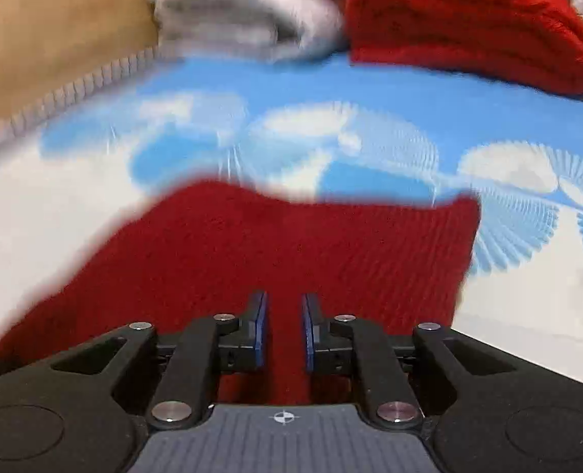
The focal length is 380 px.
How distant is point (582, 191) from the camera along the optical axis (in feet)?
1.313

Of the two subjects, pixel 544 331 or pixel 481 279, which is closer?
pixel 544 331

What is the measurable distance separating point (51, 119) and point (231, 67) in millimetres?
474

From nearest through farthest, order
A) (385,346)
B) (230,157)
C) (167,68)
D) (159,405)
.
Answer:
(159,405), (385,346), (230,157), (167,68)

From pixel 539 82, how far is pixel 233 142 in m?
0.706

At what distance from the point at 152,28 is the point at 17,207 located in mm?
818

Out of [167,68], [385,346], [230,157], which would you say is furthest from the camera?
[167,68]

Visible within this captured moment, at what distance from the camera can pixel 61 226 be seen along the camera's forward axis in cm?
43.1

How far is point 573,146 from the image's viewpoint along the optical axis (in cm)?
49.1

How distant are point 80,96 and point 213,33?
405 millimetres

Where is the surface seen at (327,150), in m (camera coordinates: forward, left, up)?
(0.516, -0.050, 0.118)

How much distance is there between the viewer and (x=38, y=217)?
455 millimetres

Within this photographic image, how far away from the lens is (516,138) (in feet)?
1.695

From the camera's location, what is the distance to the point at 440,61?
76.2 centimetres

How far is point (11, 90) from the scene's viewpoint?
70.5 cm

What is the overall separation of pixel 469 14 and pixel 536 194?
19.34 inches

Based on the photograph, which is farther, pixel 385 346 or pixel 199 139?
pixel 199 139

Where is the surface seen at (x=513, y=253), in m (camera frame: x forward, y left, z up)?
(0.335, -0.222, -0.020)

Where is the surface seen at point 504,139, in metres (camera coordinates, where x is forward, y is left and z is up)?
(0.514, -0.333, 0.147)

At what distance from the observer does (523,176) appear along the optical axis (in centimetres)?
43.6

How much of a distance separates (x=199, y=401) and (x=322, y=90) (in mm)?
712

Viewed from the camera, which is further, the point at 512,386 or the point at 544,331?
the point at 544,331

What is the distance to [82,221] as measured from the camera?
43.6cm
